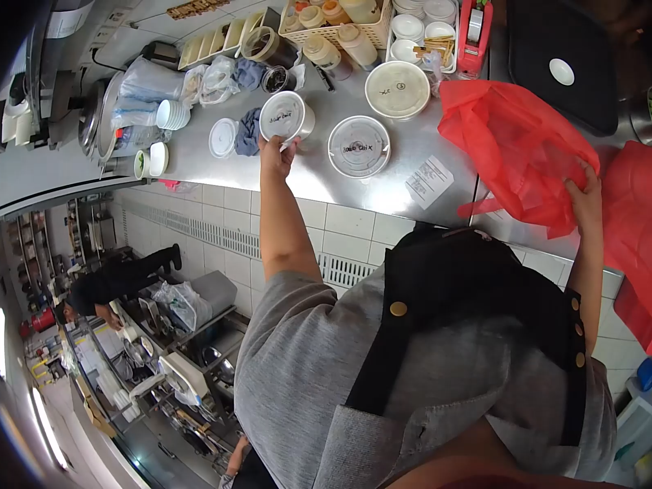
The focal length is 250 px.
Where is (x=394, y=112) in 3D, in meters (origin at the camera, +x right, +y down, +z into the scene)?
(0.134, -0.271, 0.448)

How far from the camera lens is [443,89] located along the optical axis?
0.379 metres

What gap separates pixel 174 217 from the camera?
228.5 centimetres

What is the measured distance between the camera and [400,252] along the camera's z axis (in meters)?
0.276

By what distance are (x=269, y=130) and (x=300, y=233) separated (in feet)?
0.998

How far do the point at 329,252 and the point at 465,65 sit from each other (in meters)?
1.318

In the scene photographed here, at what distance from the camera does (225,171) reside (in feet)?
2.596

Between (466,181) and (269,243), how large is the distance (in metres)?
0.438

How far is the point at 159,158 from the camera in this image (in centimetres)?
88.4

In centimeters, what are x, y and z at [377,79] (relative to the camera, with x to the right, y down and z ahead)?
(10.0, -35.3, 44.2)

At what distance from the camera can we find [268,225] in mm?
447

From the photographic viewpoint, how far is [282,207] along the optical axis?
0.474 m

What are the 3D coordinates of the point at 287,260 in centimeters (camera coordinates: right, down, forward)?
(-6.2, 2.6, 39.8)

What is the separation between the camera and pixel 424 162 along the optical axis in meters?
0.517

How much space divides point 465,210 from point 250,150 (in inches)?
23.45

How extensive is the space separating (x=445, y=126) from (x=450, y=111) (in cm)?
4.2

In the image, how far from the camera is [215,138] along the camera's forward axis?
0.745 metres

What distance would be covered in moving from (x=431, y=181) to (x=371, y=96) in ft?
0.768
